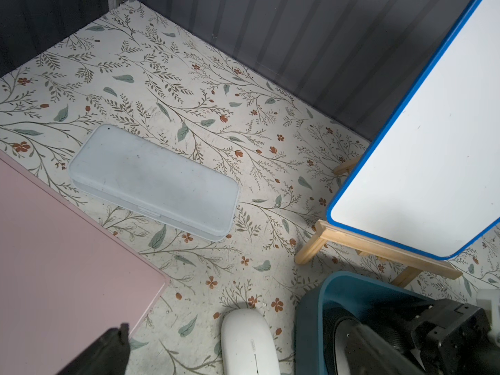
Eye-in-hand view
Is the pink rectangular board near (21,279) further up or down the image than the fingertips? Up
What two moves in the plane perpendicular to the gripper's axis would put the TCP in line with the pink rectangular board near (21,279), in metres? Left: 0.21 metres, then down: 0.07 metres
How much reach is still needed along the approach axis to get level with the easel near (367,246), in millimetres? ~175 millimetres
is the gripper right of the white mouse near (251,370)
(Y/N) N
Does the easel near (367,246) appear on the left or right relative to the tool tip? Right
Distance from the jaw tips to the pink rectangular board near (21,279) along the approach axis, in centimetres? ~11 centimetres
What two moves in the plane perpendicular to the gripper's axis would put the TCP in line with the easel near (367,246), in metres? Right: 0.17 metres, then down: 0.08 metres
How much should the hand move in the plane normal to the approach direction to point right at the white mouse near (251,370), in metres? Right: 0.02 metres, then down: 0.16 metres
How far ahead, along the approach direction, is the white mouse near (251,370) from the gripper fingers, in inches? ~3 inches
